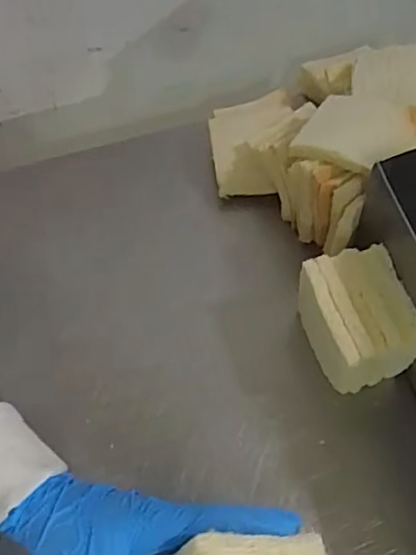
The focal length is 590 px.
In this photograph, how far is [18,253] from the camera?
618 mm

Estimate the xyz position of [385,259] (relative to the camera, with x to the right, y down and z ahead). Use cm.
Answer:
(14.8, -1.5, 48.3)

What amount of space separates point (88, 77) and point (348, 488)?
597 millimetres

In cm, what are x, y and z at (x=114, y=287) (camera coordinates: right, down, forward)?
(-9.6, 1.1, 60.5)

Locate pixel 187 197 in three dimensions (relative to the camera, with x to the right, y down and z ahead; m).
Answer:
(-0.022, -0.086, 0.639)

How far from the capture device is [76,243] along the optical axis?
0.624 m

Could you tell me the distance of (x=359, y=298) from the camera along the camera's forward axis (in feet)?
1.555

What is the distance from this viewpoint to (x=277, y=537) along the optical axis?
0.360m

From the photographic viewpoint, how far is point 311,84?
0.685 metres

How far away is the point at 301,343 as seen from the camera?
0.555 metres

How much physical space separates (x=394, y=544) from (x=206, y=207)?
37.1cm

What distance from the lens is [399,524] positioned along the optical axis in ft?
1.534

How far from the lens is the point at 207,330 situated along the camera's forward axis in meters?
0.578

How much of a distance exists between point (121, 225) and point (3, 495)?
341 mm

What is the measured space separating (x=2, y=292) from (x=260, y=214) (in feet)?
0.908

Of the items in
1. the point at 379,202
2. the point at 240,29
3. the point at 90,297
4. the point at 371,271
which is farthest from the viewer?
the point at 240,29

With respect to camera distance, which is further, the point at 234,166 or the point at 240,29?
the point at 240,29

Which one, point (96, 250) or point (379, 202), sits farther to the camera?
point (96, 250)

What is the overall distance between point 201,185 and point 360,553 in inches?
15.51

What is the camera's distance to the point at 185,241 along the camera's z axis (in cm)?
62.1

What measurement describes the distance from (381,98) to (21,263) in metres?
0.395

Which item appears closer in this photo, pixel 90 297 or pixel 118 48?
pixel 90 297

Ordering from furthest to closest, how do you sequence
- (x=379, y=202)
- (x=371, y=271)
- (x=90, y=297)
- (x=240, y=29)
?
(x=240, y=29)
(x=90, y=297)
(x=379, y=202)
(x=371, y=271)
